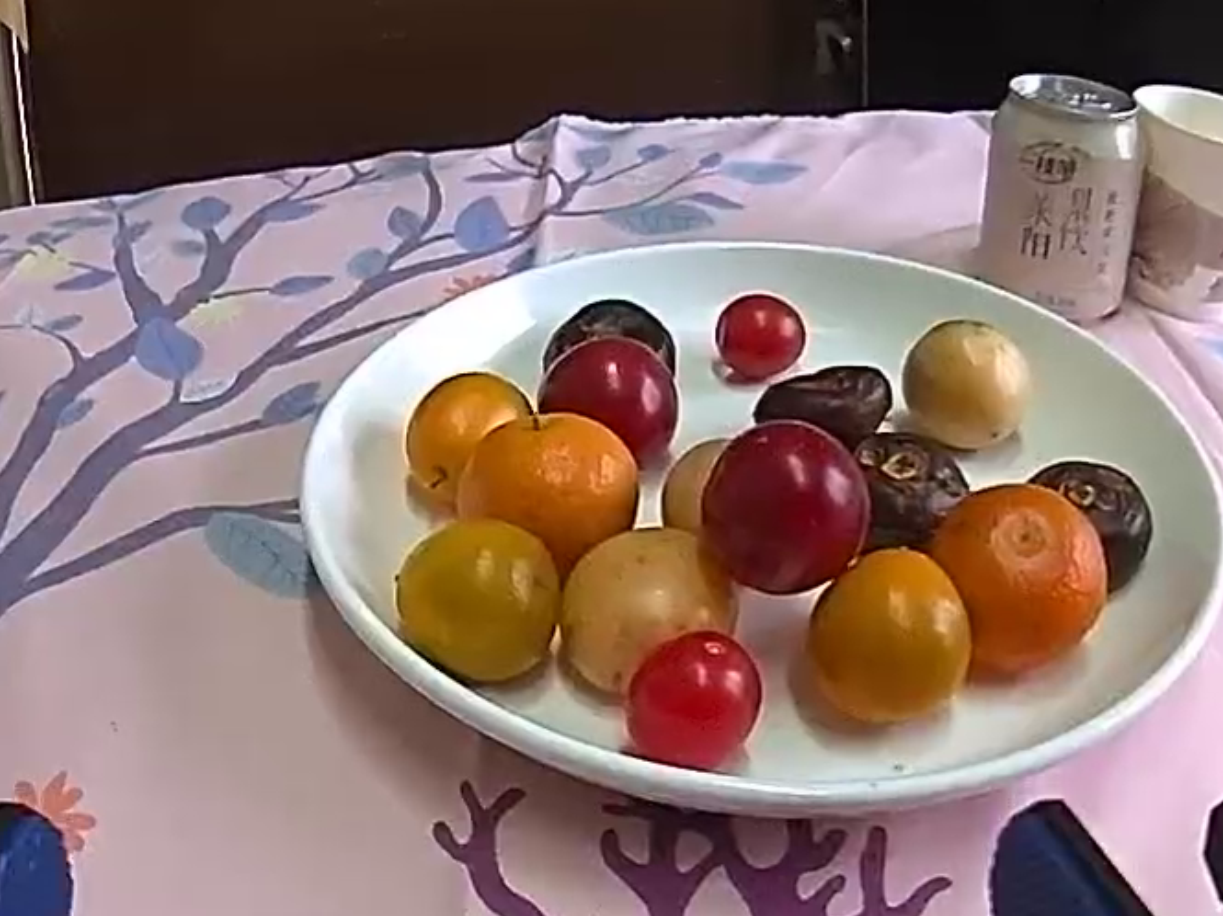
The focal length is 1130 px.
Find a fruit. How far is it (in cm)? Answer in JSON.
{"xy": [784, 514], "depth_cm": 24.2}
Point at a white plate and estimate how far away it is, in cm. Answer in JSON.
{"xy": [867, 306], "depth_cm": 39.0}
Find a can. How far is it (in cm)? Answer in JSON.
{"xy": [1060, 183], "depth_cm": 38.6}
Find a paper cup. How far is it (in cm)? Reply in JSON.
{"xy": [1212, 149], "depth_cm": 36.4}
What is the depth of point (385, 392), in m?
0.347
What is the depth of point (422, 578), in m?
0.257
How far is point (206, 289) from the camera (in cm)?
47.6
